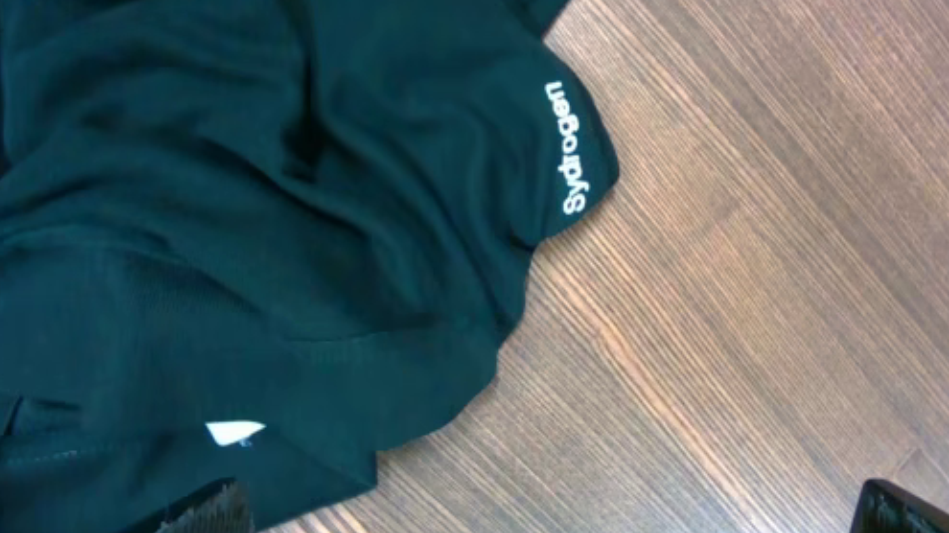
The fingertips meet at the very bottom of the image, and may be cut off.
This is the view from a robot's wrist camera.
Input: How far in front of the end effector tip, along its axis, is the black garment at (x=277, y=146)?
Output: 12.8 centimeters
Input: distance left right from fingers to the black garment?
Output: 8.9 centimeters to the left
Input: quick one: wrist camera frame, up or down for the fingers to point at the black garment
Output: Up
